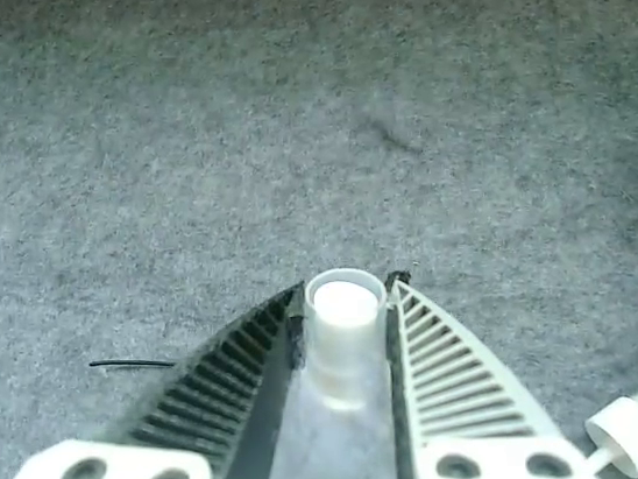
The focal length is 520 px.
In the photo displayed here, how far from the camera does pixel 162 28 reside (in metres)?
0.320

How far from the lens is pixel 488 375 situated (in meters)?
0.099

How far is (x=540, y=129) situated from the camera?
0.829ft

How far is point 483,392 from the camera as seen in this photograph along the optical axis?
0.095 meters

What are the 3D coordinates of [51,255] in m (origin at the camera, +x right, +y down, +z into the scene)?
(-0.140, 0.008, 0.277)

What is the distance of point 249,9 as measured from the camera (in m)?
0.313

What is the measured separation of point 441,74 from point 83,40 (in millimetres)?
223

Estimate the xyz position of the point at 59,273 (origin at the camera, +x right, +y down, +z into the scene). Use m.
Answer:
(-0.133, 0.017, 0.272)

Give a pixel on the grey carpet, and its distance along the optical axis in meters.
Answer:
(298, 119), 0.280 meters

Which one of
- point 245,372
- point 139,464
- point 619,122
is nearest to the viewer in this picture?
point 139,464

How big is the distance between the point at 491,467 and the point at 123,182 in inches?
10.06

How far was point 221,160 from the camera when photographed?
0.917 ft

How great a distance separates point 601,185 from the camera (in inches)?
9.37

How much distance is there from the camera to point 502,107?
260mm

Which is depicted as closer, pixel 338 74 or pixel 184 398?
pixel 184 398

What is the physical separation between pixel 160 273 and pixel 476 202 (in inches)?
6.20

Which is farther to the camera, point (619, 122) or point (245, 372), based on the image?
point (619, 122)

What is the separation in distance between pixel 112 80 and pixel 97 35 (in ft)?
0.131
